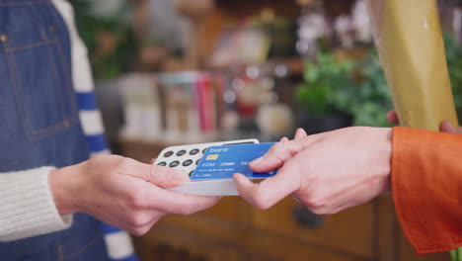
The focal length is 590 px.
### How far off is the blue credit card at (231,162) from the card reader keypad at (190,154)?
53 millimeters.

### How far does the blue credit card at (231,162) lie from the point of view of this shot?
528 millimeters.

### Which is the far one, pixel (62,198) or pixel (78,144)?
Pixel (78,144).

